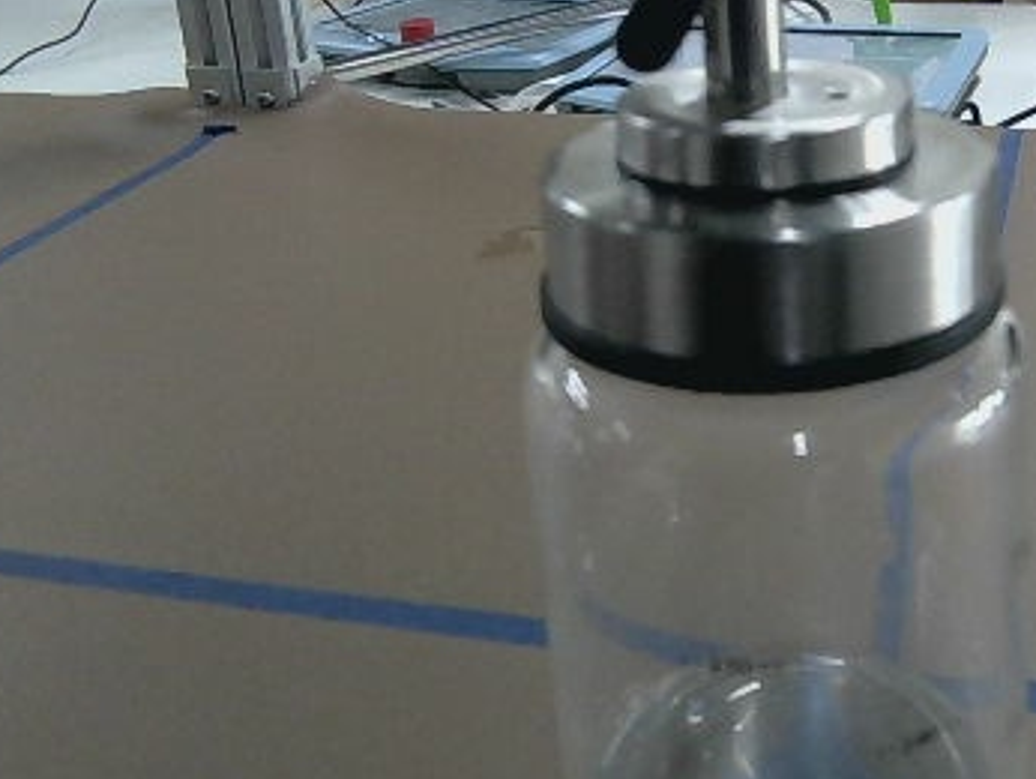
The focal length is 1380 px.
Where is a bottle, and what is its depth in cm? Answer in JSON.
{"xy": [777, 367], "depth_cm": 13.4}
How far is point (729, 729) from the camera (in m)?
0.148
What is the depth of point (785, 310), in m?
0.134
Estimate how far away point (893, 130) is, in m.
0.142
